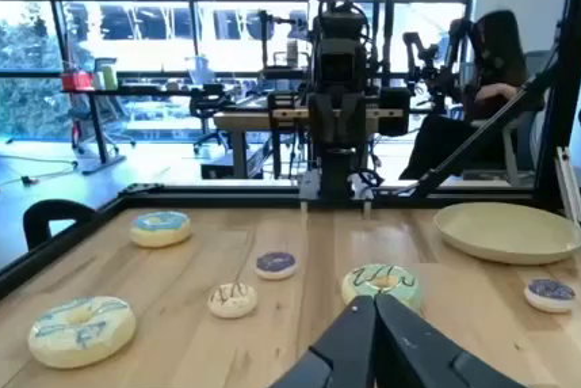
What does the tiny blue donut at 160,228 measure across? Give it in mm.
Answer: I'd estimate 77 mm.
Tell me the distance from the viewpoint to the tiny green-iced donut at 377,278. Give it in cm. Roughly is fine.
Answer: It's 46 cm away.
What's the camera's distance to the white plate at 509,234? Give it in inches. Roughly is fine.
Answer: Its depth is about 25 in.
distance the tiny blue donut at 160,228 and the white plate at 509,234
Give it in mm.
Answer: Close to 491 mm.
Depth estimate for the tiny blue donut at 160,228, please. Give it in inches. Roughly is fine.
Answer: 24 in.
